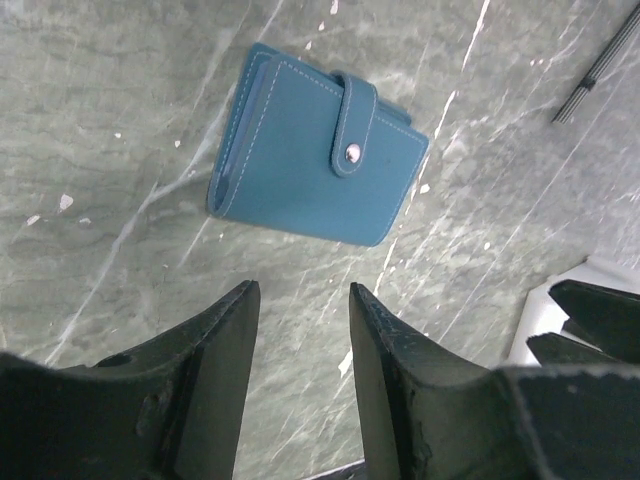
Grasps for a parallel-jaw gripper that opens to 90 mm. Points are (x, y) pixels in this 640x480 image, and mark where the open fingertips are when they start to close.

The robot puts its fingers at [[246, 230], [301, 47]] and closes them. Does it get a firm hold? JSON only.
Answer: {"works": true}

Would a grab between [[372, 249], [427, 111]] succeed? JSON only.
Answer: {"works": false, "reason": "slips"}

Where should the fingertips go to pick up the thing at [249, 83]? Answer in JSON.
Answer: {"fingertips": [[308, 241], [382, 90]]}

